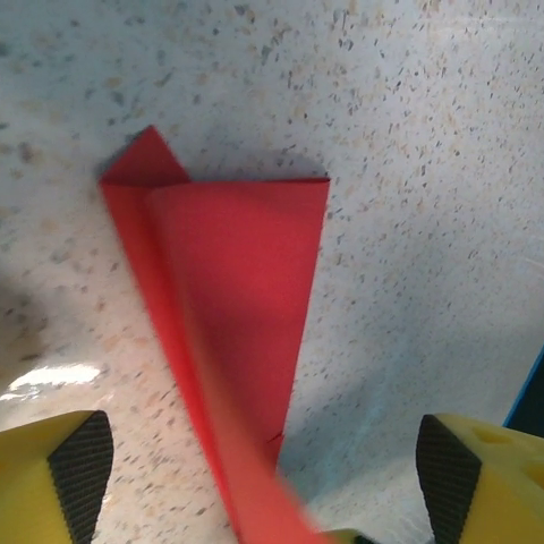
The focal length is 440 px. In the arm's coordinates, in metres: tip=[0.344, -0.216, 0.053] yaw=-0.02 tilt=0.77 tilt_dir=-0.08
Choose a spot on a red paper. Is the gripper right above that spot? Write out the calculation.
Red paper: at (220, 254)
Spot straight below the gripper: (159, 345)
Gap right in the picture ≈ 0.021 m
Gap up in the picture ≈ 0.020 m
Picture right, in the arm's axes = (cos(yaw), sin(yaw)) = (cos(-0.02), sin(-0.02)) = (1.000, -0.020)
Picture up, in the arm's axes = (-sin(yaw), cos(yaw)) = (0.020, 1.000)
Move = gap right × picture right + gap up × picture up = 0.021 × (1.000, -0.020) + 0.020 × (0.020, 1.000) = (0.021, 0.020) m
Target = tip + move = (0.344, -0.216) + (0.021, 0.020) = (0.365, -0.196) m
Length of the move = √(0.021² + 0.020²) = 0.029 m
Lined up (within 0.02 m)? 0.029 ≥ 0.02, so no
